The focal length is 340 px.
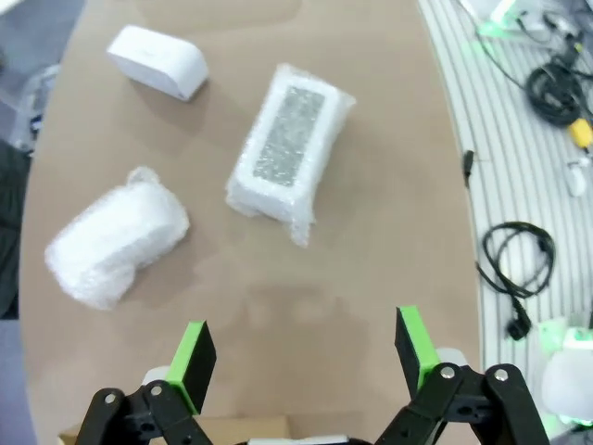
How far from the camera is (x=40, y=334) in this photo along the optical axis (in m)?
0.338

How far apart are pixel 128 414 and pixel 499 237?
0.556 meters

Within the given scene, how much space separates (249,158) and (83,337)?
11.67 inches

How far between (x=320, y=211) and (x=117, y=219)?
0.208 meters

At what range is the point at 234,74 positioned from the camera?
1.316 feet

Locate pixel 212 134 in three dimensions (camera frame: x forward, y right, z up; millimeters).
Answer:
(384, -104, 111)

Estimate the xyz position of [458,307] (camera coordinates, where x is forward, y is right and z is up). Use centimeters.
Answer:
(34.1, 17.7, -8.9)

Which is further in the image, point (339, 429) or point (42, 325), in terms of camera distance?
point (42, 325)

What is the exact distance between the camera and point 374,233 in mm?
358

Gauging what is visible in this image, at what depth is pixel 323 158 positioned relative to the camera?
0.333 m

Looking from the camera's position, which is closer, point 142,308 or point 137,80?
point 142,308

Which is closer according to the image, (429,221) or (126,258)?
(126,258)

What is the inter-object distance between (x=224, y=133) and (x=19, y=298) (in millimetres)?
371

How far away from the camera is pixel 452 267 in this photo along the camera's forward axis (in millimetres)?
349

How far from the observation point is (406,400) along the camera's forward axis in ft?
1.059

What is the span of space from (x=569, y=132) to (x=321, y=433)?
717mm

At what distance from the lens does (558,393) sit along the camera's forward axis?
1.264ft

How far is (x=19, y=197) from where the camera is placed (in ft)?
1.555

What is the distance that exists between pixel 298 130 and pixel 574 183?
0.539 metres

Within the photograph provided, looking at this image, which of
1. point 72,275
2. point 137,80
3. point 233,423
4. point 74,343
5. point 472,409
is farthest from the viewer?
point 137,80

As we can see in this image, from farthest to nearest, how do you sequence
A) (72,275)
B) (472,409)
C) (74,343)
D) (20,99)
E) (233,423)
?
1. (20,99)
2. (74,343)
3. (233,423)
4. (72,275)
5. (472,409)

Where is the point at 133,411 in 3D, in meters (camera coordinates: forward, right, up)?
(0.089, -0.054, -0.059)

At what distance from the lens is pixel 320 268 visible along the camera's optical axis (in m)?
0.352
